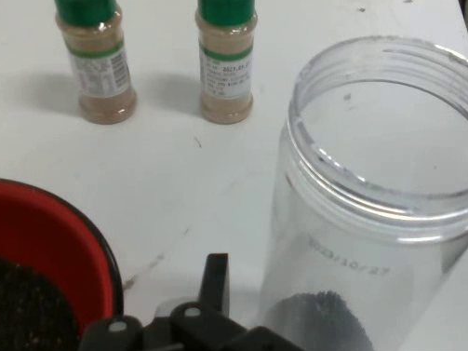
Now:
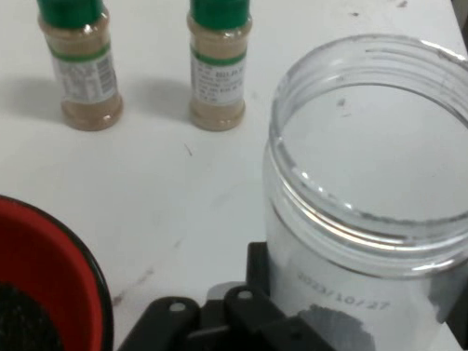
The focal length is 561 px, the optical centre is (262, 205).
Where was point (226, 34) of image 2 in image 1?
[232, 31]
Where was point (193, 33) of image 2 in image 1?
[201, 29]
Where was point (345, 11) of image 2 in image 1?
[353, 6]
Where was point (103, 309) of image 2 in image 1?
[114, 292]
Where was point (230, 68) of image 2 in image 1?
[237, 63]
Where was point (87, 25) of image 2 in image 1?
[102, 23]
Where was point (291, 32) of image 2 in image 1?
[299, 27]
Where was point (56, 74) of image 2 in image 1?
[73, 69]
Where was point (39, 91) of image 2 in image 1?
[57, 86]
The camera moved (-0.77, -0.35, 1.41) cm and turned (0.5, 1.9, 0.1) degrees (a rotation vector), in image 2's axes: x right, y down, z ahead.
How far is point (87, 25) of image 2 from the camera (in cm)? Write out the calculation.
In image 1: (102, 23)
Lens distortion: small
Without the rotation = (102, 23) rotated by (-0.5, -1.9, -0.1) degrees = (82, 27)
Shift in x = 82 − 87 = -5 px, too small to triangulate
Depth ≈ 30.5 cm
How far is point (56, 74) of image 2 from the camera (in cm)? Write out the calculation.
In image 1: (73, 69)
Lens distortion: small
Without the rotation = (73, 69) rotated by (-0.5, -1.9, -0.1) degrees = (52, 73)
Shift in x = 52 − 56 = -4 px, too small to triangulate
Depth ≈ 33.1 cm
